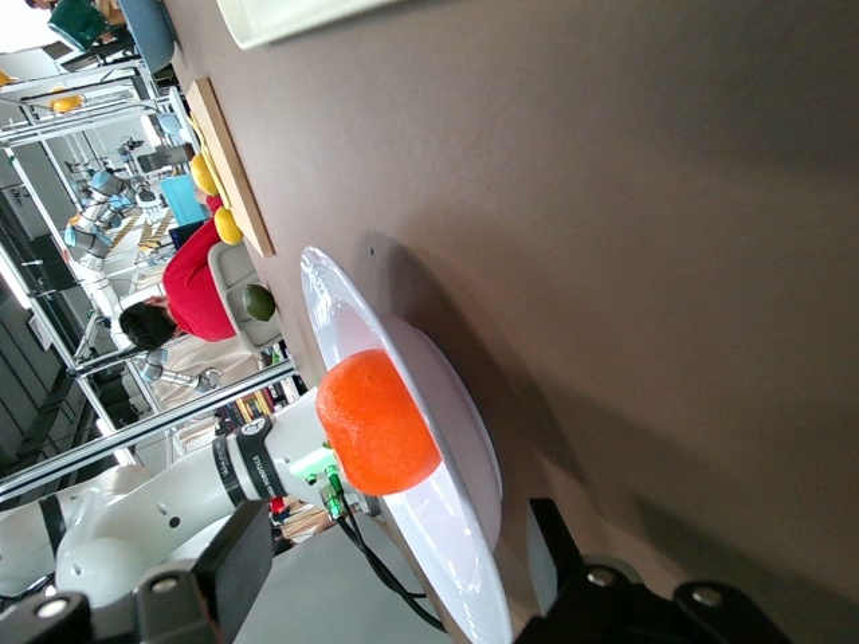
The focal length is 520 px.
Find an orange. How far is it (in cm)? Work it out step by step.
Pixel: (377, 423)
Opposite edges: (341, 361), (406, 490)
Size in the image = √((406 − 341)² + (490 − 361)²) = 144 px
Actual size ≈ 7.0 cm
Depth = focal length × actual size ÷ size in the image = 520 × 7.0 ÷ 144 = 25.3 cm
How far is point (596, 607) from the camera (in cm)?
9.8
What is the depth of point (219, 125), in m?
0.661
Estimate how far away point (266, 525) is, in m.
0.150
